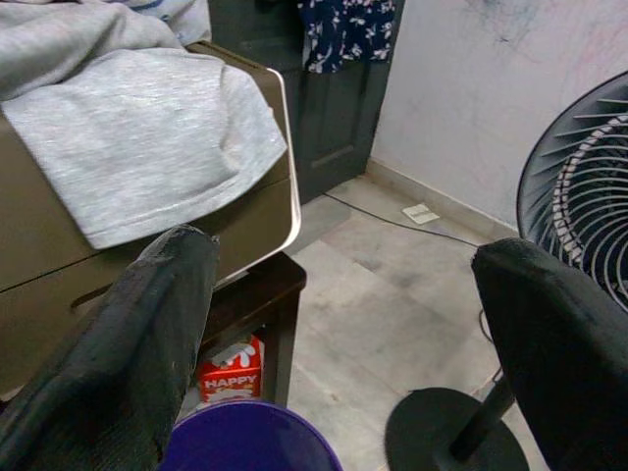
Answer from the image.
The camera sees the surface at x=450, y=401 at a depth of 89.1 cm.
The camera sees the surface at x=12, y=314 at a depth of 29.1 cm.
The camera sees the surface at x=326, y=70 at a depth of 98.1 cm.
The camera sees the surface at x=517, y=355 at a depth of 8.3 cm.
The camera sees the surface at x=288, y=421 at a depth of 55.9 cm.
